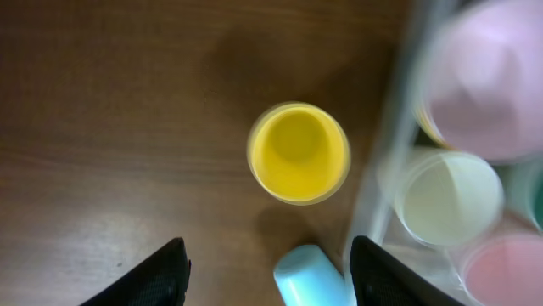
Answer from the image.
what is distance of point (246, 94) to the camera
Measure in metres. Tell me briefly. The estimated depth of point (246, 94) from the camera is 0.291 metres.
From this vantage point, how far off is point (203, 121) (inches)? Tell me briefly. The estimated depth of point (203, 121) from the camera is 11.8 inches.
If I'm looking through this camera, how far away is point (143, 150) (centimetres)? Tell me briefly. Along the camera's viewing axis, point (143, 150) is 31.2 centimetres out.
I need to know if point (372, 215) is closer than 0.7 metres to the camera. yes
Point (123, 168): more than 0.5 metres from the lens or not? no
